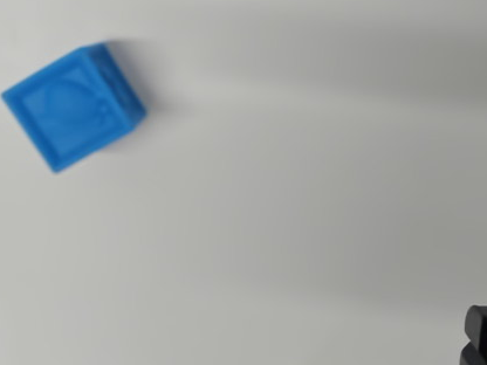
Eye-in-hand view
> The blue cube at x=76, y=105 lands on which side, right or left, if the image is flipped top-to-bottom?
Left
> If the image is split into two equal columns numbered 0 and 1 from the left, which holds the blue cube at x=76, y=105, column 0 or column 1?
Column 0
